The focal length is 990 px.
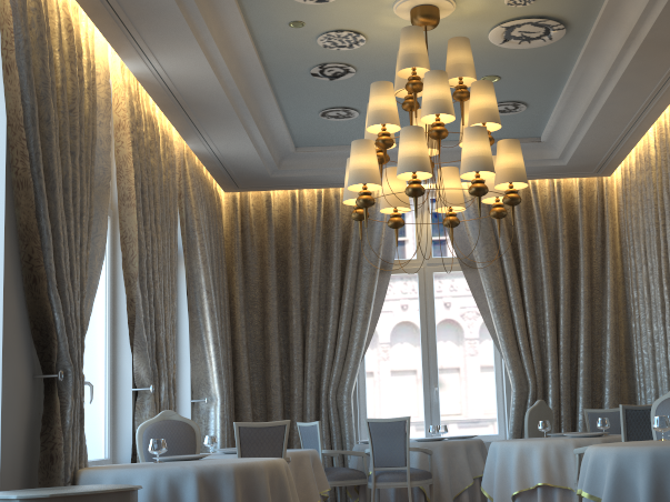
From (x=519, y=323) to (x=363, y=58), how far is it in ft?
15.0

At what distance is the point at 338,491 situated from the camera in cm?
1107

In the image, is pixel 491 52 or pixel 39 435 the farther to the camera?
pixel 491 52

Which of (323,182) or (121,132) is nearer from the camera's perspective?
(121,132)

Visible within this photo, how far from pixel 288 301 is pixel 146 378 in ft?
12.5

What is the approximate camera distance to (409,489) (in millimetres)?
9643

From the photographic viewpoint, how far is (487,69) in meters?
9.30

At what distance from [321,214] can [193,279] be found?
7.33ft

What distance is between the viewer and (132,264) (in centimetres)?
862

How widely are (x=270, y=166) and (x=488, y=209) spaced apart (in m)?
2.86

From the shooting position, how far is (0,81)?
6.37 m

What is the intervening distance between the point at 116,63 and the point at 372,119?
2.55 meters

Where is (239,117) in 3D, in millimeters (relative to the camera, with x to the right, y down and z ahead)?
(-928, -1310, 9799)

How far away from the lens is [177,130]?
1012 cm

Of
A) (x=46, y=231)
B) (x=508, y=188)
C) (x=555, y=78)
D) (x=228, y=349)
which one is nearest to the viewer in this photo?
(x=46, y=231)

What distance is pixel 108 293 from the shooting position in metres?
8.89

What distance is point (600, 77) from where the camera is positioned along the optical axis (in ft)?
30.0

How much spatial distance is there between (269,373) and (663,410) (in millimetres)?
5869

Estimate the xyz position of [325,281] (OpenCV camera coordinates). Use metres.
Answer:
(-0.12, 0.39, 12.60)

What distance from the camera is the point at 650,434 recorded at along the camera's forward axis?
8.12 meters

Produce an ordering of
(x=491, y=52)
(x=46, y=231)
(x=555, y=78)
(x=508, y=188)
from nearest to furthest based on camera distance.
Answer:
(x=46, y=231) < (x=508, y=188) < (x=491, y=52) < (x=555, y=78)

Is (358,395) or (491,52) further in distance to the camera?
(358,395)

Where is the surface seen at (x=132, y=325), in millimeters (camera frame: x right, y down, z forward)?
(-1756, 657, 8755)
